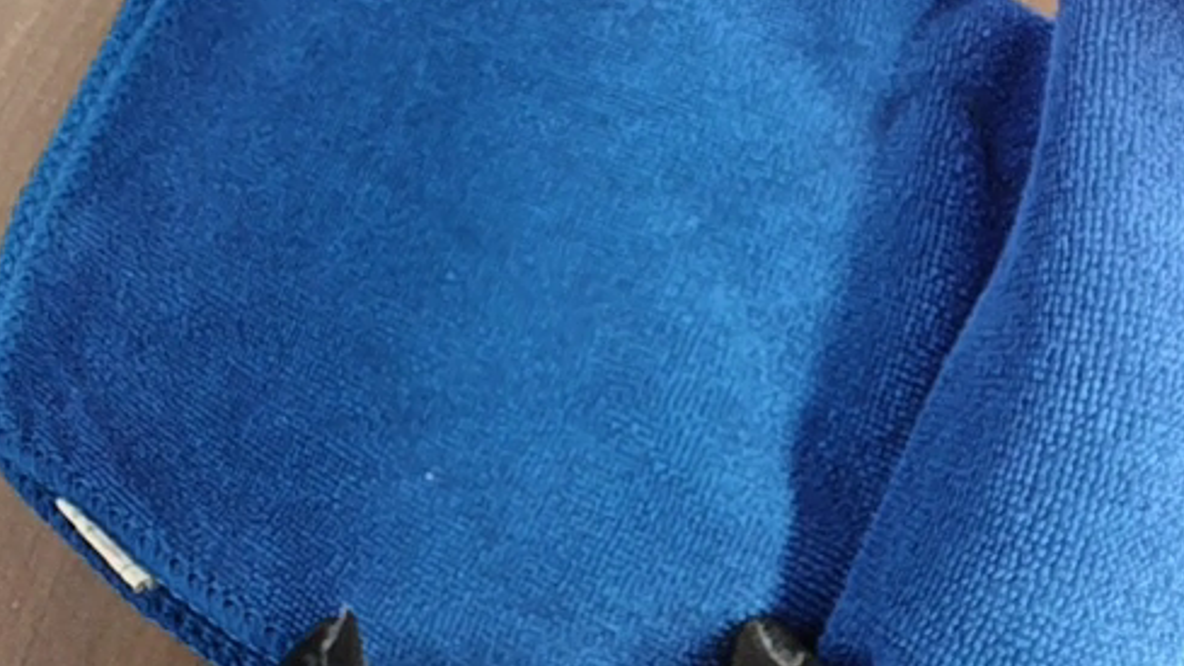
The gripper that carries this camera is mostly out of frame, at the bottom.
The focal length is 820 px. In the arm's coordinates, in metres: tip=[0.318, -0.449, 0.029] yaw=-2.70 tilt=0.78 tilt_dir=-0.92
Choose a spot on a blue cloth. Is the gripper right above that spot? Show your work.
Blue cloth: pixel (548, 265)
Where the gripper would land: (554, 658)
Error right in the picture ≈ -0.001 m
Error up in the picture ≈ 0.055 m
Picture right, in the arm's axes = (cos(yaw), sin(yaw)) = (cos(-2.70), sin(-2.70)) = (-0.904, -0.427)
Picture up, in the arm's axes = (-sin(yaw), cos(yaw)) = (0.427, -0.904)
Move = error right * picture right + error up * picture up = -0.001 * (-0.904, -0.427) + 0.055 * (0.427, -0.904) = (0.024, -0.049) m
Target = tip + move = (0.318, -0.449) + (0.024, -0.049) = (0.342, -0.498) m
Length of the move = sqrt(0.024^2 + (-0.049)^2) = 0.055 m
Lined up (within 0.02 m)? 0.055 >= 0.02, so no
